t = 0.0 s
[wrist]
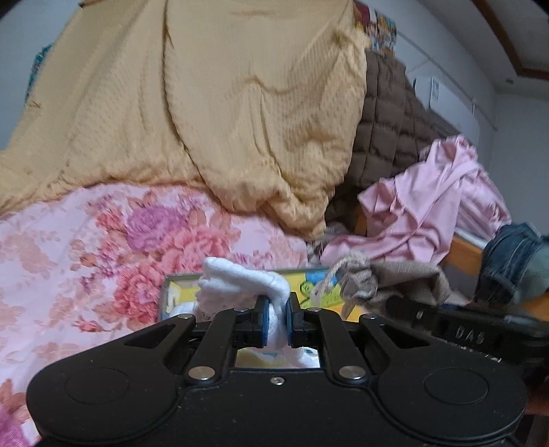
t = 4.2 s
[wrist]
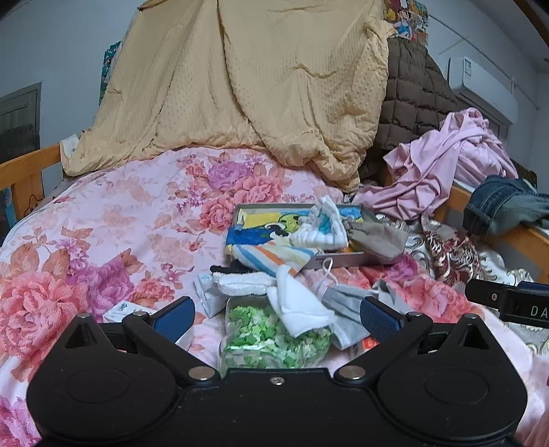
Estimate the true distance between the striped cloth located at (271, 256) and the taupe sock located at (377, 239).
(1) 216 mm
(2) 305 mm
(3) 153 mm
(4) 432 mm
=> (1) 216 mm
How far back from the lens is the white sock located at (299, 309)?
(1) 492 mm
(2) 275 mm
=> (2) 275 mm
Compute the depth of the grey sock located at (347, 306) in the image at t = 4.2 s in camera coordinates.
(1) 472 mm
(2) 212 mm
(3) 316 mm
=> (3) 316 mm
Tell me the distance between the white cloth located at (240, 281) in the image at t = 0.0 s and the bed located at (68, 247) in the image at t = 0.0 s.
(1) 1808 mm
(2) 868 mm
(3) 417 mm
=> (3) 417 mm
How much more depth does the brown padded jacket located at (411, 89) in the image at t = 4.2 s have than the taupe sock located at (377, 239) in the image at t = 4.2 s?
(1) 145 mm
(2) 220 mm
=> (2) 220 mm
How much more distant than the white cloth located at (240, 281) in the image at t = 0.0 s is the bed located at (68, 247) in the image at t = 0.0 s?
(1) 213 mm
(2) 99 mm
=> (1) 213 mm
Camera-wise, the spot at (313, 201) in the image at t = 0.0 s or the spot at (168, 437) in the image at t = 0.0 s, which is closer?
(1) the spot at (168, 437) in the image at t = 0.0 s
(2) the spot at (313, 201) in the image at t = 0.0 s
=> (1) the spot at (168, 437) in the image at t = 0.0 s
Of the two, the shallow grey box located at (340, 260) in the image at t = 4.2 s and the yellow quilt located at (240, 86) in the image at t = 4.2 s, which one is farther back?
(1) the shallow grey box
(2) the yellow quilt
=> (2) the yellow quilt
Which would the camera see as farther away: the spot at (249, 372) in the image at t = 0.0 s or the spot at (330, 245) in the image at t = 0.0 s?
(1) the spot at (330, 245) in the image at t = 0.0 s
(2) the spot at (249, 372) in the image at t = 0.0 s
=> (1) the spot at (330, 245) in the image at t = 0.0 s
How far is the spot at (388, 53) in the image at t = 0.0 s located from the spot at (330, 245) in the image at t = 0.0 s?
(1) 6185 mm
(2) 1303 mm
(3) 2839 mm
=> (2) 1303 mm
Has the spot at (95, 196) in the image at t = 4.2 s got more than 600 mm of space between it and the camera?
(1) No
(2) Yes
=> (1) No
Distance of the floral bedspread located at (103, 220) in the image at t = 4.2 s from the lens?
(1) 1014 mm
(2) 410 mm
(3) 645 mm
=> (2) 410 mm
